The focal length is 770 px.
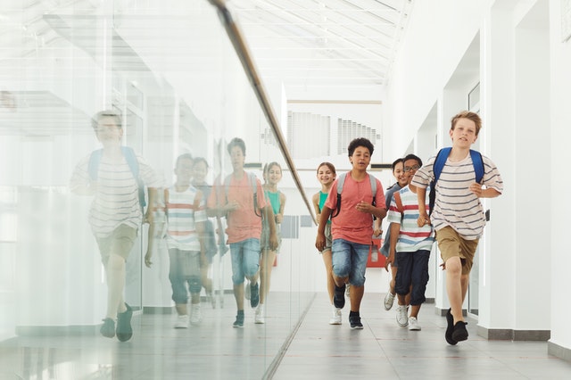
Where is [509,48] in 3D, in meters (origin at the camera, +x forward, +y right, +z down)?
(5.96, 1.73, -1.09)

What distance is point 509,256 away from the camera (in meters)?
5.77

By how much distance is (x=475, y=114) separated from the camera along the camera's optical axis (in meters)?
5.16

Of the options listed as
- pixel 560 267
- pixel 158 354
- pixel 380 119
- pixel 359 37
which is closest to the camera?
pixel 158 354

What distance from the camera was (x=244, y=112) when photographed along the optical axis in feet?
8.84

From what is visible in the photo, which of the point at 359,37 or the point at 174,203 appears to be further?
the point at 359,37

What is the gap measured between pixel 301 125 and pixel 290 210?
1733 cm

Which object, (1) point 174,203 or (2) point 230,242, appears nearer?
(1) point 174,203

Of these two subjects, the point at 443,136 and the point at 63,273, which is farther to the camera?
the point at 443,136

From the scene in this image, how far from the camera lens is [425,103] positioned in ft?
38.2

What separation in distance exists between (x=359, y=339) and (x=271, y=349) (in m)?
1.96

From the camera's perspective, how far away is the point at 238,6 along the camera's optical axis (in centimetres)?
1953

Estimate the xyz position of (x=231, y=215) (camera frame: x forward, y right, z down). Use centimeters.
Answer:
(242, -17, 8)

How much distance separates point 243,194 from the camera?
271cm

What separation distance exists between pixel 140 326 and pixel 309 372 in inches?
105

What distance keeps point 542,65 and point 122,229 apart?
17.1 feet

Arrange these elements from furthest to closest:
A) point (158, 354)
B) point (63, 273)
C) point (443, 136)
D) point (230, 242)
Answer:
point (443, 136)
point (230, 242)
point (158, 354)
point (63, 273)

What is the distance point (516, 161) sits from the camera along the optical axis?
5.68m

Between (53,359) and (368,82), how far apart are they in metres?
22.6

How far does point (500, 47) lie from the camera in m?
5.97

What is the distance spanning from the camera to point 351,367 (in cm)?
410

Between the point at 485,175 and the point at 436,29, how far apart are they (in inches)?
228

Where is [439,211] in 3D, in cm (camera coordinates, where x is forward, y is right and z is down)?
(518, 103, 15)
